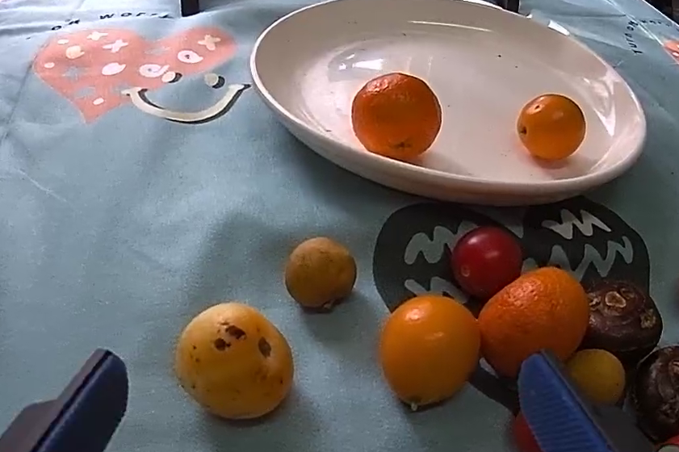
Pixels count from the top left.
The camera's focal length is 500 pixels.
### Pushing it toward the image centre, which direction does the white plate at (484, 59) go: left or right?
Left.

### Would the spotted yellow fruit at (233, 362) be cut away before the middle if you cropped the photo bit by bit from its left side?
Yes.

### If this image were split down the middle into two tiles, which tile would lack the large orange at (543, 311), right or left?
Left.

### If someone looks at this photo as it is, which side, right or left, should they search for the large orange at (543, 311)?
Right.

